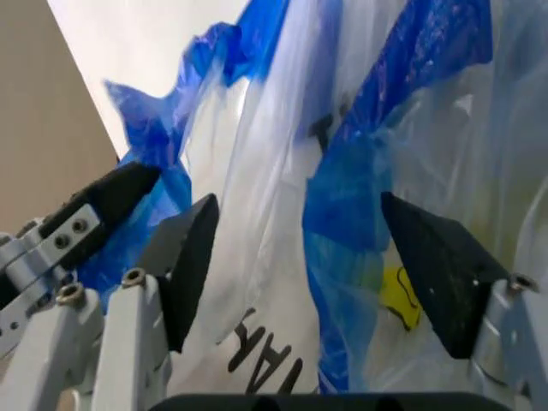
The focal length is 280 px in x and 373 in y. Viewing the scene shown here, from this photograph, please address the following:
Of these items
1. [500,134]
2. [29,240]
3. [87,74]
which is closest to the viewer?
[29,240]

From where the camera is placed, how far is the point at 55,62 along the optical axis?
5.536 ft

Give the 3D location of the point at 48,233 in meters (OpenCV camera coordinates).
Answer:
(-0.104, 0.009, 0.129)

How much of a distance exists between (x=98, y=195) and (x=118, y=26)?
1.455 feet

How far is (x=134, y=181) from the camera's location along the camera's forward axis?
150mm

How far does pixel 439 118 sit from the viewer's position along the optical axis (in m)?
0.169

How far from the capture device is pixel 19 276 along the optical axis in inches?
4.77

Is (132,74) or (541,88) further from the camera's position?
(132,74)

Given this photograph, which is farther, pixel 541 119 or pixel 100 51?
pixel 100 51

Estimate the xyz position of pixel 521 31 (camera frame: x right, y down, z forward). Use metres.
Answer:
(0.135, -0.072, 0.149)

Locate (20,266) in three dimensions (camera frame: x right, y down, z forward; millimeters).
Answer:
(-110, 19, 121)

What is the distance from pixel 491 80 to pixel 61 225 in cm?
23.8

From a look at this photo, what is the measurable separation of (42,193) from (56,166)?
0.473 feet

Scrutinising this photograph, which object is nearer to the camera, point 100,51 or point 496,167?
point 496,167

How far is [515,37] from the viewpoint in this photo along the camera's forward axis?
15.1cm

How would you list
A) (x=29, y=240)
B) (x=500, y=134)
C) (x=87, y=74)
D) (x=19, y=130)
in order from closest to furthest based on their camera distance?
(x=29, y=240) → (x=500, y=134) → (x=87, y=74) → (x=19, y=130)

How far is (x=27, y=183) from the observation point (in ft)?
5.369

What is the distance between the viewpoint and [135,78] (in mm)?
501

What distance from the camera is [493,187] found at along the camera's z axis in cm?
17.4

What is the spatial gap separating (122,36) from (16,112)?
1652mm

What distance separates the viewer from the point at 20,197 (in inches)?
63.82

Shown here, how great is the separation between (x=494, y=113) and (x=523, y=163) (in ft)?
0.090

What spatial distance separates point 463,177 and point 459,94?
41 millimetres
